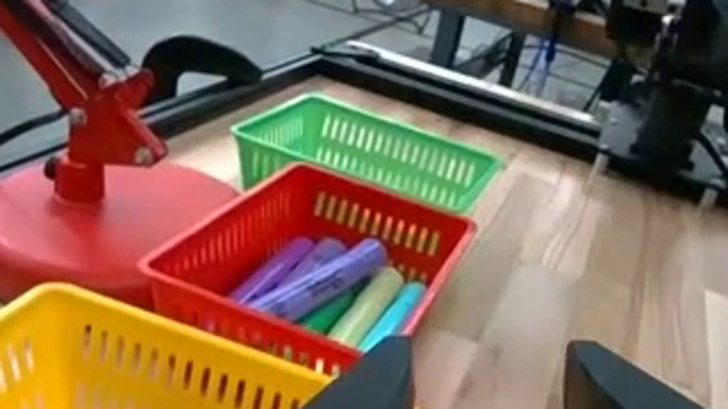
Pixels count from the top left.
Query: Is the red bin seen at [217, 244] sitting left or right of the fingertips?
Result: left
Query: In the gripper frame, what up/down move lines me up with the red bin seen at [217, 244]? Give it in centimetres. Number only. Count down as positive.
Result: 6
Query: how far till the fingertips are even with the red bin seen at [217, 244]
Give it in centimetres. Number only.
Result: 24
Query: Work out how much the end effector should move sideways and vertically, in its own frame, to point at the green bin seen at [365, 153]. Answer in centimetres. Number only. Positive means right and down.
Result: [-6, 6]
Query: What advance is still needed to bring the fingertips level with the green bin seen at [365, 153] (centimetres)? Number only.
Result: 43
